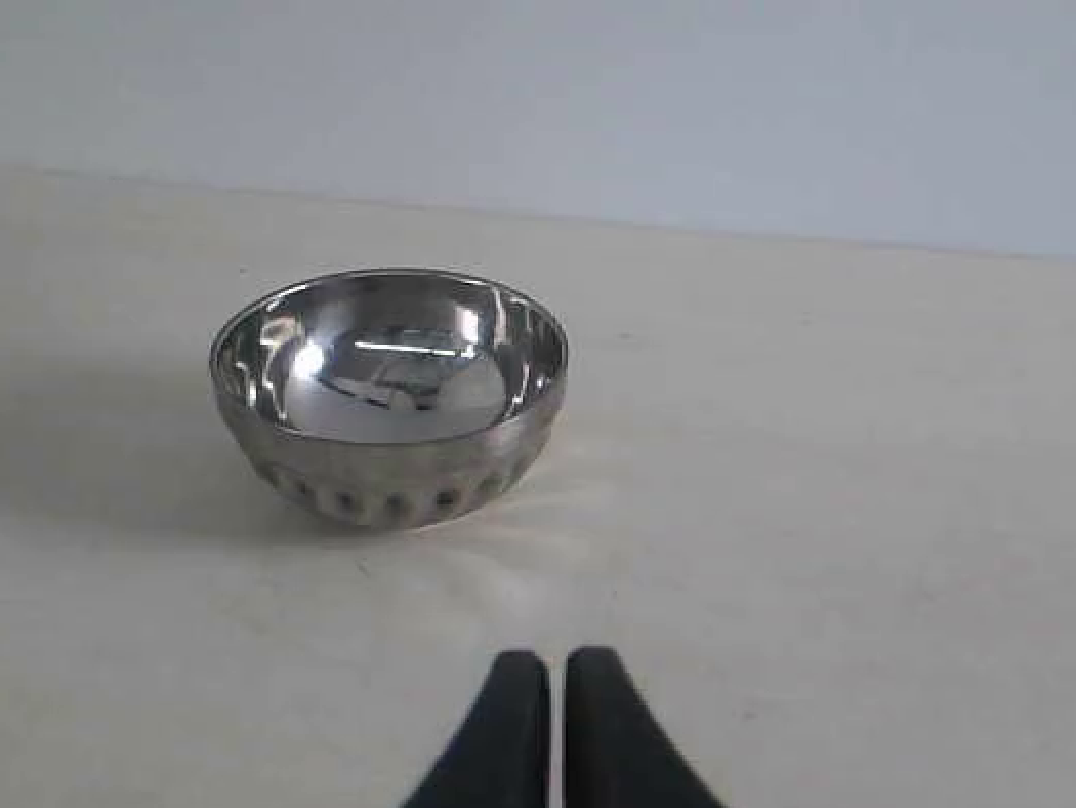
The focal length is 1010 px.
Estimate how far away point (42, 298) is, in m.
0.542
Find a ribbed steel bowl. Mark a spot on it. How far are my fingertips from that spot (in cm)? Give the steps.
Where the fingertips would meet: pixel (560, 718), depth ≈ 12.0 cm
Ribbed steel bowl: pixel (388, 396), depth ≈ 42.9 cm
Forward = object depth - fingertip depth = 42.9 - 12.0 = 30.9 cm
Right of the fingertips ≈ -7.4 cm
Down from the fingertips ≈ -5.4 cm
Distance = √(forward² + right² + down²) = √(30.9² + (-7.4)² + (-5.4)²) = 32.2 cm
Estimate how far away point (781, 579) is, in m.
0.392
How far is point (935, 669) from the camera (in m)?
0.358
